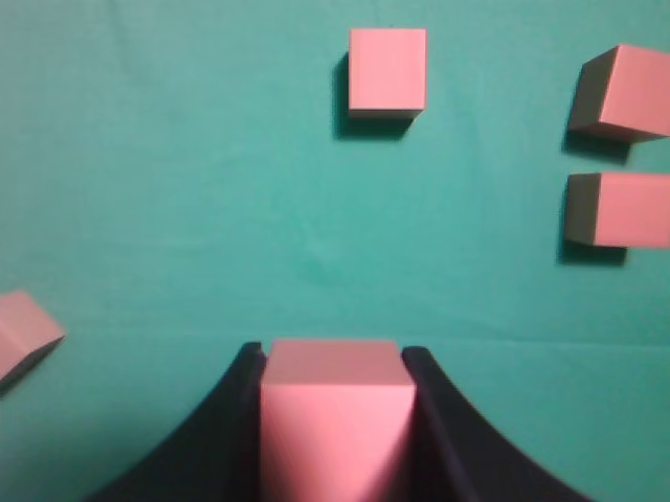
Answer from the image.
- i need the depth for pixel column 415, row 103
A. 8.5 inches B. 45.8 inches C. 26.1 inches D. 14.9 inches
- A
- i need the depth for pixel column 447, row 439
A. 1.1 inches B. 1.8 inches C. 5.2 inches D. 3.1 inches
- D
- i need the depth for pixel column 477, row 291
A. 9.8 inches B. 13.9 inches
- A
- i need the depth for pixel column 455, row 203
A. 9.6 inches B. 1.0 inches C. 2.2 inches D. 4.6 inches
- A
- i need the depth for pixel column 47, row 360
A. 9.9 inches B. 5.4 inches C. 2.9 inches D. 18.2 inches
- A
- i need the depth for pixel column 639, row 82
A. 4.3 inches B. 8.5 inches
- B
